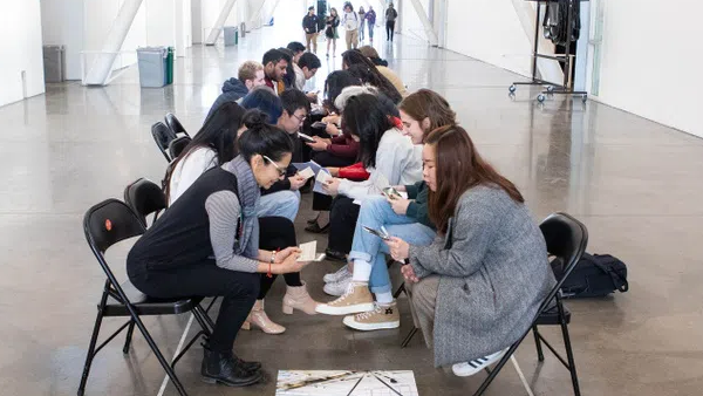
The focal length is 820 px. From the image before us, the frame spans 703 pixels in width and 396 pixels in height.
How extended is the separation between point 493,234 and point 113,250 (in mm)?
3354

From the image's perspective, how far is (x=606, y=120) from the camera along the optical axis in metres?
12.7

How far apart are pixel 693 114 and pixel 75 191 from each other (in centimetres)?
812

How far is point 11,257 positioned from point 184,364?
2.30 m

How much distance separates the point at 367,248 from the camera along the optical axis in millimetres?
4432

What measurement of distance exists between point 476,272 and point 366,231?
1034mm

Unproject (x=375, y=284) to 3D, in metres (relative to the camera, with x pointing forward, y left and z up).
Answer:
(4.56, -0.13, -0.47)

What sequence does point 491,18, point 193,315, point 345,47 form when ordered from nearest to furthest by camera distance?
point 193,315
point 491,18
point 345,47

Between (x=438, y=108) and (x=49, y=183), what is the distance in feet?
15.8

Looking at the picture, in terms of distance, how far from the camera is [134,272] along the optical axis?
11.6 ft

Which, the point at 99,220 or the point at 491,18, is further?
the point at 491,18

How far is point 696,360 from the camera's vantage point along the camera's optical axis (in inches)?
167

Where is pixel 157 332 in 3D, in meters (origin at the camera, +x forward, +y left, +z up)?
(4.42, 1.05, -0.72)

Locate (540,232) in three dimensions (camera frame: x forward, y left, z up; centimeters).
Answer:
(359, -81, -15)

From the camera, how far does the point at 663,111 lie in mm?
12185

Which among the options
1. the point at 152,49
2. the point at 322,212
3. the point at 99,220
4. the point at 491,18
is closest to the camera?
the point at 99,220

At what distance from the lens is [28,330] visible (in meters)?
4.41

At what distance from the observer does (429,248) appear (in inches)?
142

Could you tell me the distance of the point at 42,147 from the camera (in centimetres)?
998

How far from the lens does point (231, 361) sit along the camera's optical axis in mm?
3827

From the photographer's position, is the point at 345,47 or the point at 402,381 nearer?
the point at 402,381

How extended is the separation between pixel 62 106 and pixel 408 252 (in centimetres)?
1172

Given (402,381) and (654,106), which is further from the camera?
(654,106)
